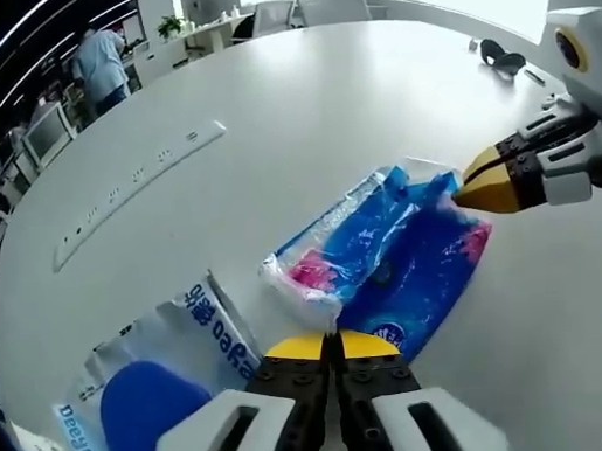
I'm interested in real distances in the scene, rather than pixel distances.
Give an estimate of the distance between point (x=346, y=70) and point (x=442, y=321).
I get 41.9 cm.
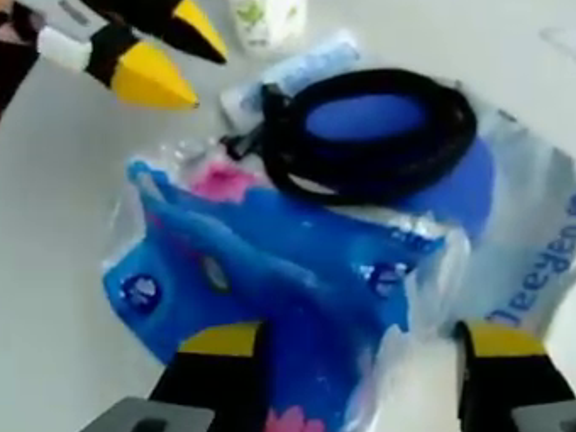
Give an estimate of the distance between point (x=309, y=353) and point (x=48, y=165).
I get 24.7 cm.
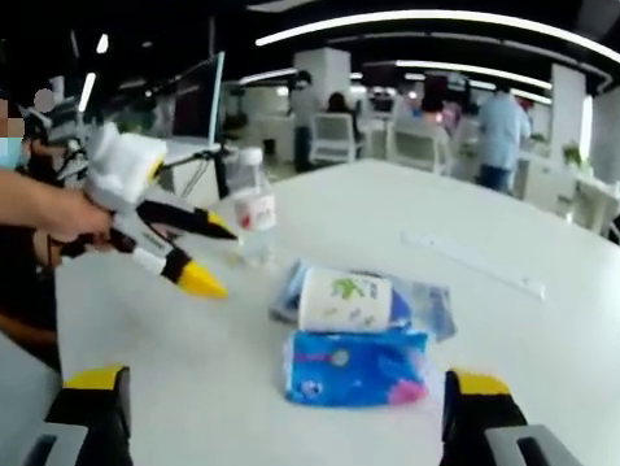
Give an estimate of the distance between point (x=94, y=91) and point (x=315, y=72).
I get 387.8 cm.
